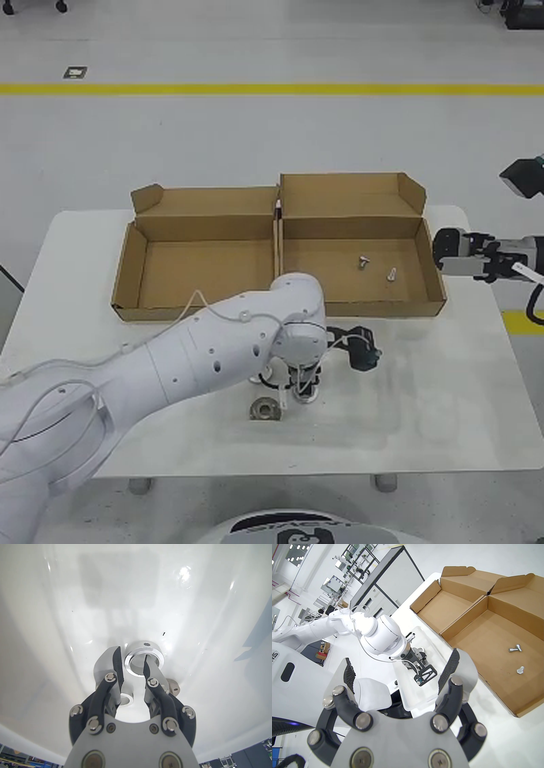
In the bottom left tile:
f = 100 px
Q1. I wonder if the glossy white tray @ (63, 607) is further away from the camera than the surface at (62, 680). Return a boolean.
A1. False

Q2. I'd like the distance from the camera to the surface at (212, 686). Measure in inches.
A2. 7.1 in or so.

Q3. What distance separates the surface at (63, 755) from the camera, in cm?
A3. Its depth is about 12.6 cm.

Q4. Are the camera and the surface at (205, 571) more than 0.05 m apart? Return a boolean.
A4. True

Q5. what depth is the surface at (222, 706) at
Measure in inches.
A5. Depth: 9.3 in.

